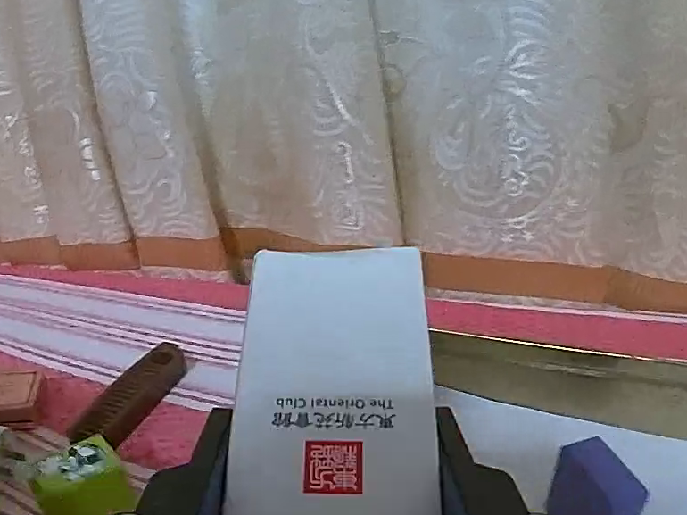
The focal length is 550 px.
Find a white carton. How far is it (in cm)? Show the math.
Position in the image: (332, 461)
Opposite edges: (233, 420), (433, 414)
Size in pixels = √((433 − 233)² + (420 − 414)²) = 200 px
Real size ≈ 3.9 cm
Depth = focal length × real size ÷ size in pixels = 550 × 3.9 ÷ 200 = 10.7 cm
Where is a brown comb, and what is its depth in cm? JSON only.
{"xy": [144, 385], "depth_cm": 30.4}
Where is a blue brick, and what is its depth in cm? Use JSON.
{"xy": [595, 494], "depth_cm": 17.4}
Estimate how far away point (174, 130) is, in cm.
41.7
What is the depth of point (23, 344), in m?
0.38
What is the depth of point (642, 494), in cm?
16.3
